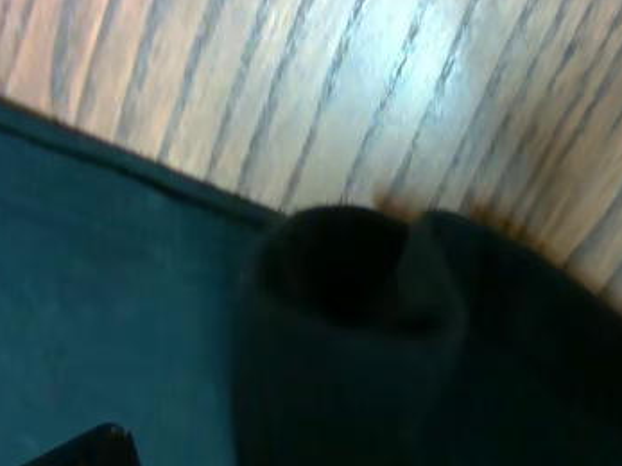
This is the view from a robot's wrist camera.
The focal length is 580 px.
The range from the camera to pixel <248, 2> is 12.5cm.
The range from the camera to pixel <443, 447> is 12.8cm.
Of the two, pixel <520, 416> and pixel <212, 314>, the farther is pixel <212, 314>.
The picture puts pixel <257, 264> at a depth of 13.4cm.
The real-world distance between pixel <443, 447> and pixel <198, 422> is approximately 6.3cm.
